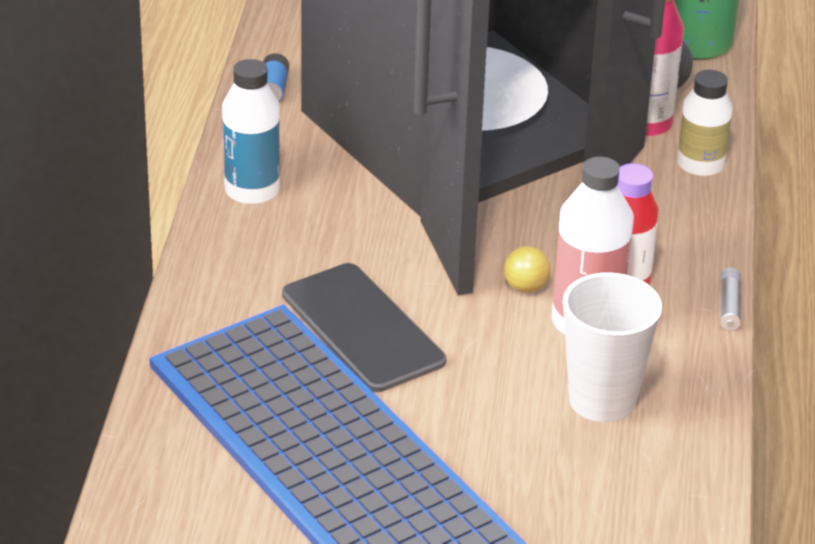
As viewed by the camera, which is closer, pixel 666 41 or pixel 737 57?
pixel 666 41

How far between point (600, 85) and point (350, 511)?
481 mm

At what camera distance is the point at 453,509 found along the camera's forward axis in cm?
181.0

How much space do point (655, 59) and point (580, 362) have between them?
415 millimetres

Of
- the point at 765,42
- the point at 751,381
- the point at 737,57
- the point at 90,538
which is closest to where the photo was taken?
the point at 90,538

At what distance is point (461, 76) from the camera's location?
6.293 feet

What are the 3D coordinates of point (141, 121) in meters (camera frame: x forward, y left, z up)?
(2.838, 0.318, 0.180)

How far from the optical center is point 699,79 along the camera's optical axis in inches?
84.61

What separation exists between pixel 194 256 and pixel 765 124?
1.515 meters

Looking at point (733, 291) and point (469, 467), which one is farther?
point (733, 291)

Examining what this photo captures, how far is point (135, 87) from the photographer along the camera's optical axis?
109.59 inches

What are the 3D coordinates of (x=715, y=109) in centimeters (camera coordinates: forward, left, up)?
(215.0, -27.8, 14.7)

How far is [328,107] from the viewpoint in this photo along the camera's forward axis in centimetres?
220.6

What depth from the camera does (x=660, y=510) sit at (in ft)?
6.023

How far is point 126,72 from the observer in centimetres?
272.2

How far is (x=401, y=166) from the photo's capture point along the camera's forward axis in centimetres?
212.5

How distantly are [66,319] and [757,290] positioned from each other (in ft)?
3.264
